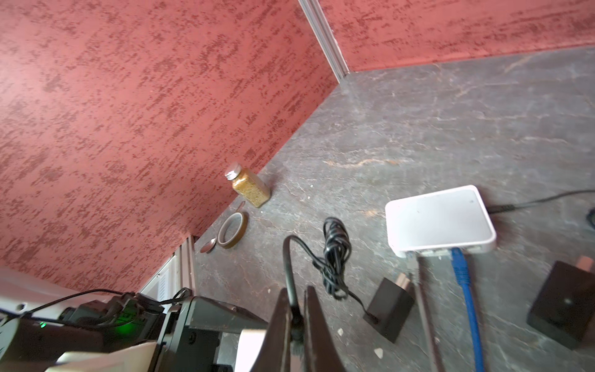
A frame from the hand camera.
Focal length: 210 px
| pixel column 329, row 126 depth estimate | 56.4 cm |
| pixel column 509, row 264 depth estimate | 20.8 cm |
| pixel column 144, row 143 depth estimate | 54.4 cm |
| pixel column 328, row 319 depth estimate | 27.8 cm |
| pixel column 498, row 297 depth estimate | 19.9 cm |
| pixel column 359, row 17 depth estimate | 54.9 cm |
